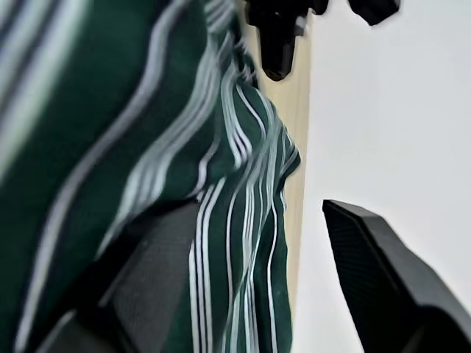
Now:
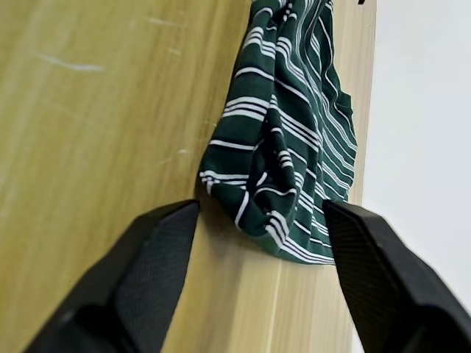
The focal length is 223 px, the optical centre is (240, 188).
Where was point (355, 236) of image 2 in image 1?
on the gripper
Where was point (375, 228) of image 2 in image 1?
on the gripper
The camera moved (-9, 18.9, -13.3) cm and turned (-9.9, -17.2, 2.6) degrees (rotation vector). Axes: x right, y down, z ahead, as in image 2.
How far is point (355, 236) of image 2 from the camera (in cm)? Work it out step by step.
Same point in image 1: it moves with the camera, so can't triangulate
Depth ≈ 6.9 cm
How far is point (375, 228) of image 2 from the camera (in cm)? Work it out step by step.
Same point in image 1: it moves with the camera, so can't triangulate
Depth ≈ 6.6 cm
